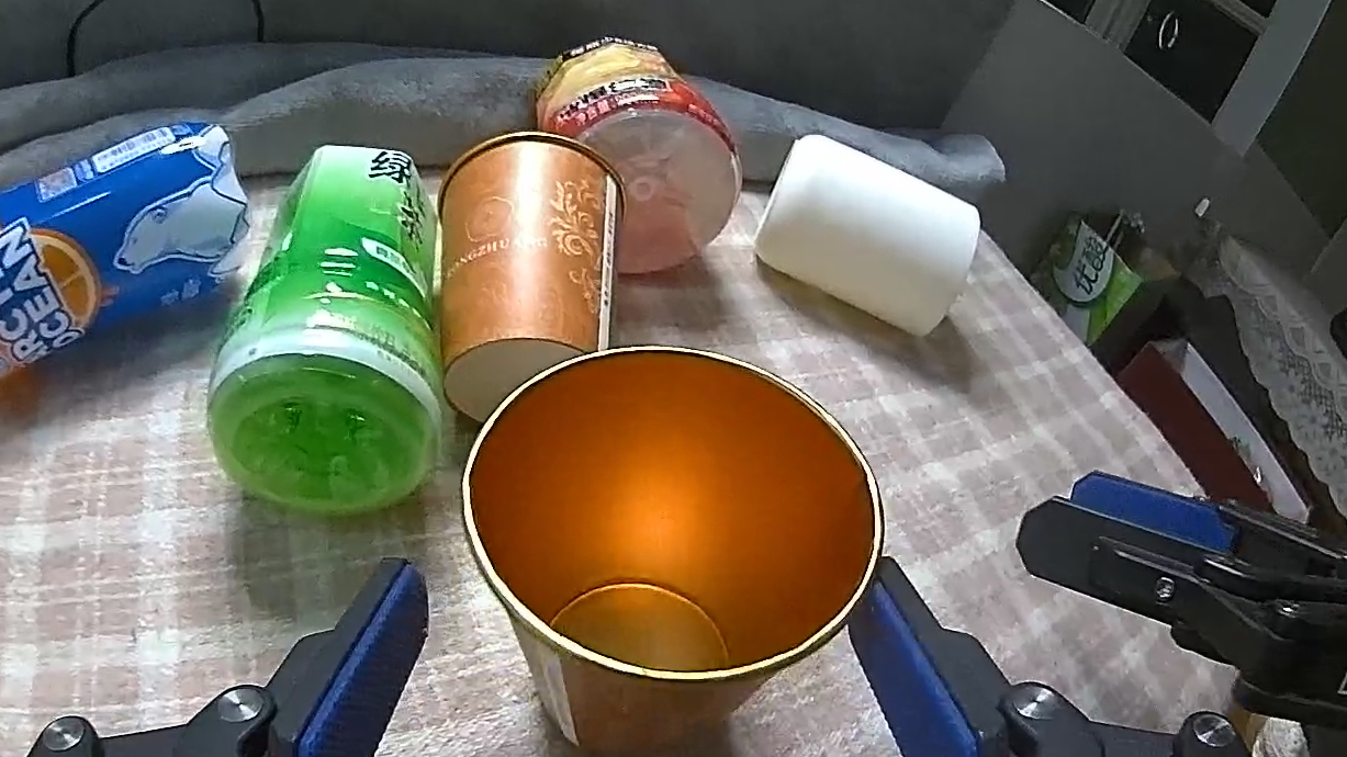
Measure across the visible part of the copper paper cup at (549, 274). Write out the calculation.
Real size ≈ 5.4 cm
Edge pixels: (441, 276), (612, 274)
Apparent size = √((612 - 441)² + (276 - 274)²) = 171 px
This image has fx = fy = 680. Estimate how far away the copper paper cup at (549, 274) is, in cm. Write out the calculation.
Distance = focal length × real size / apparent size = 680 × 5.4 / 171 = 21.5 cm
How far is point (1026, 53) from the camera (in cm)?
44.1
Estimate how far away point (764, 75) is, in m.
0.39
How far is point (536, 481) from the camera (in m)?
0.13
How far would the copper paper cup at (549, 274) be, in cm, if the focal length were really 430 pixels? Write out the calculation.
Distance = focal length × real size / apparent size = 430 × 5.4 / 171 = 13.6 cm
